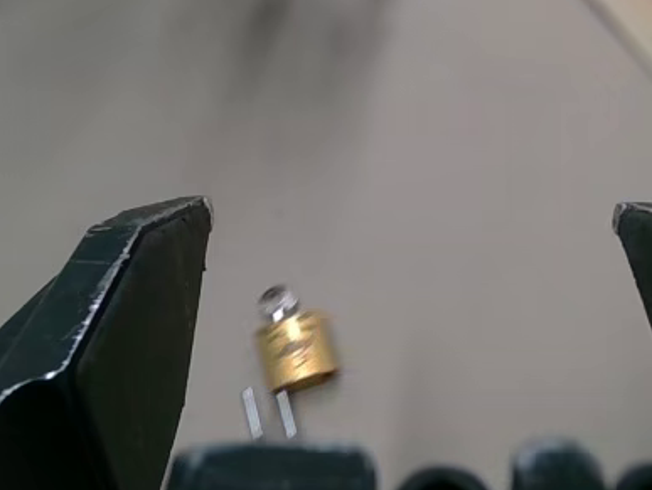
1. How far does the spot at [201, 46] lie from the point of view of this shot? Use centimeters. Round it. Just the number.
32
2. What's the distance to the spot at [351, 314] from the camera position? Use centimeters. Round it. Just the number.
24
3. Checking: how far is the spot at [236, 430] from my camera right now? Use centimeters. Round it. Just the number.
22
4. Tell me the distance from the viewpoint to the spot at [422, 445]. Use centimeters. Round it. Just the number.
22
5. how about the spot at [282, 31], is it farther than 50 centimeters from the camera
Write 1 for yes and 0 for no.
0
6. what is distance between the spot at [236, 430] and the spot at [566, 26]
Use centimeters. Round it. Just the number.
24
